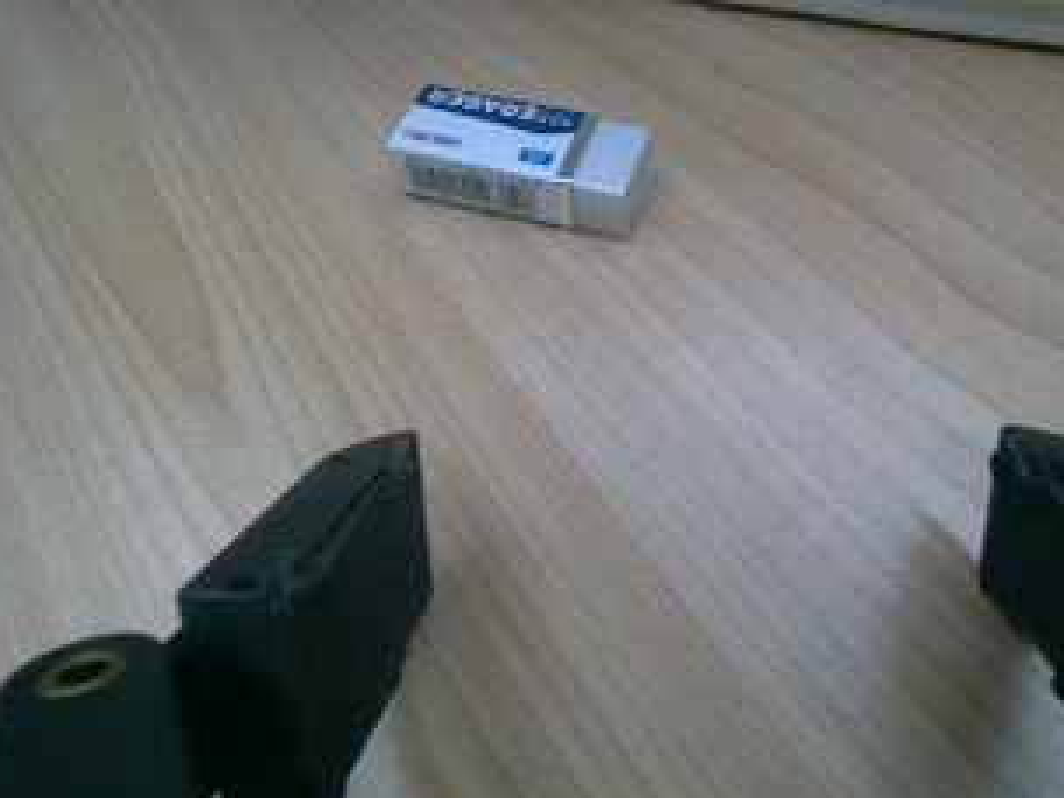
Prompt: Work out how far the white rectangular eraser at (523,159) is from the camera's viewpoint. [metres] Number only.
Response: 0.126

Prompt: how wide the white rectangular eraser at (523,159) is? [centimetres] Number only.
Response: 1.9

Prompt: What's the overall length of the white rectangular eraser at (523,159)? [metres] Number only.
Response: 0.043

